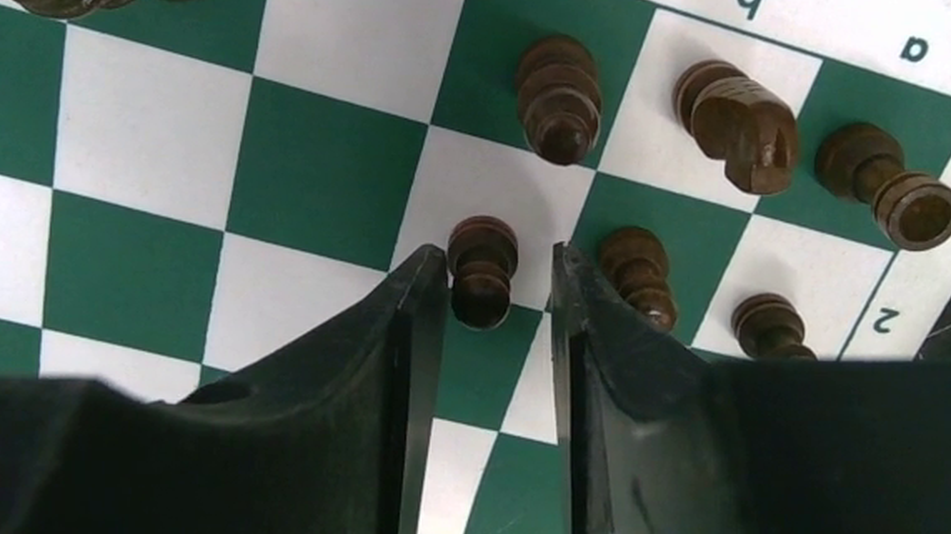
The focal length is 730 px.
What's the distance to the pawn from the camera position? Roughly is fine.
Answer:
0.15 m.
